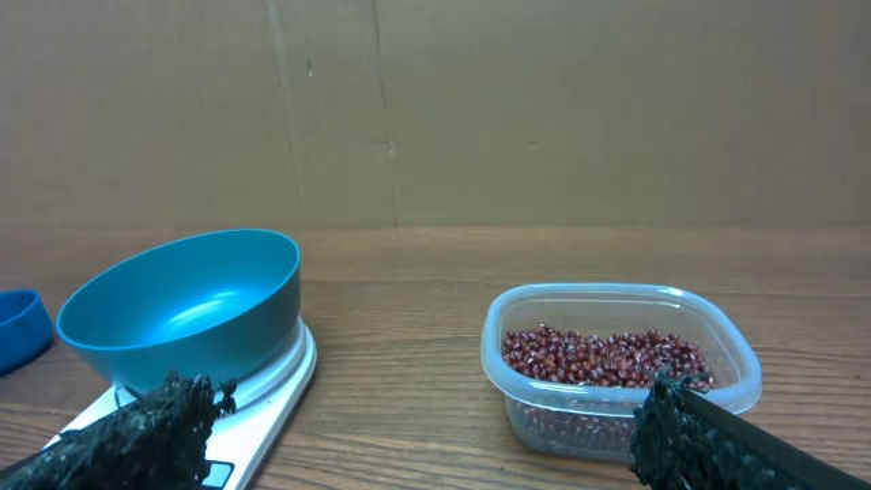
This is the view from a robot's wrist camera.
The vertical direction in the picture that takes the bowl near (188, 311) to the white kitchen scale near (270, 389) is down.
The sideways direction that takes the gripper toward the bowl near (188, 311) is left.
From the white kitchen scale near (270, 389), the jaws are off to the right as seen in the photo.
